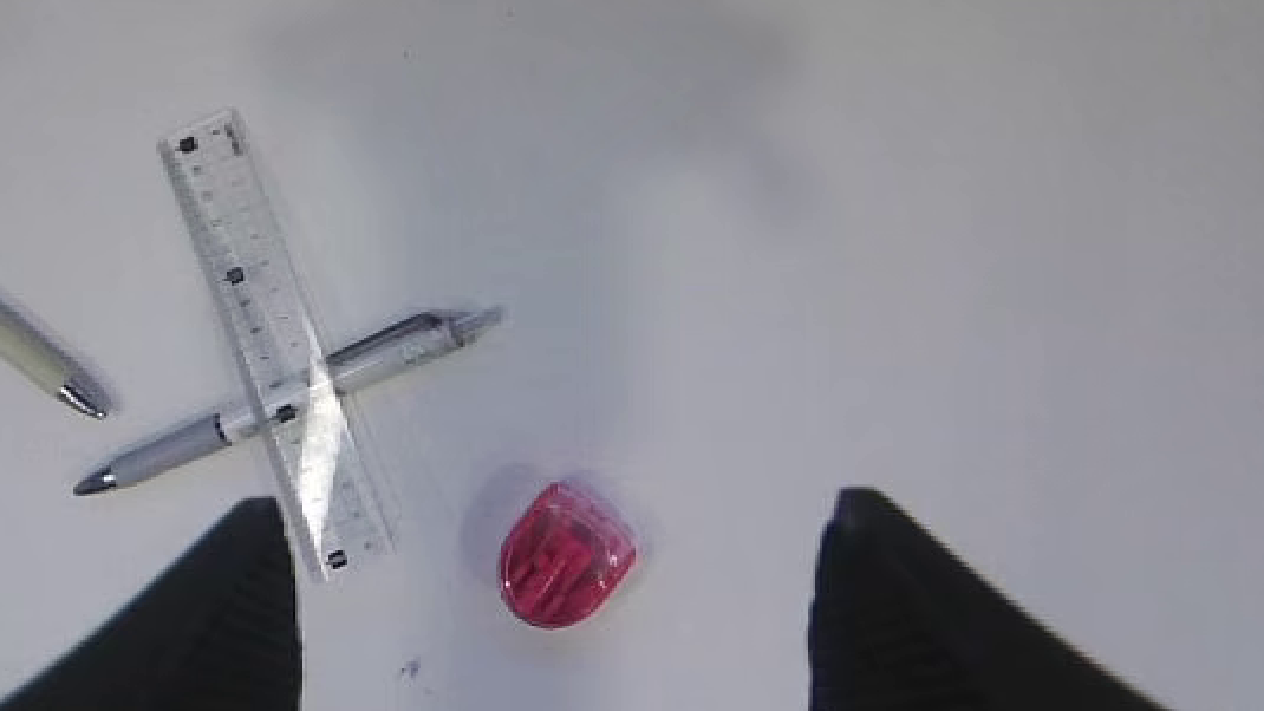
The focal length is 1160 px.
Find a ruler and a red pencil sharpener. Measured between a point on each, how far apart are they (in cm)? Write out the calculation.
Ruler: at (329, 499), depth ≈ 38.5 cm
Red pencil sharpener: at (570, 551), depth ≈ 36.5 cm
Difference across the image ≈ 8.1 cm
Depth difference = 38.5 − 36.5 = 2.0 cm
Distance = √(difference across the image² + depth difference²) = √(8.1² + 2.0²) = 8.3 cm
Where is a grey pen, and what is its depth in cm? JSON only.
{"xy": [419, 338], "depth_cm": 38.0}
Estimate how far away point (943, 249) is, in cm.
37.2
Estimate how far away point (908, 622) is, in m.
0.092
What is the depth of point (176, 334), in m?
0.395
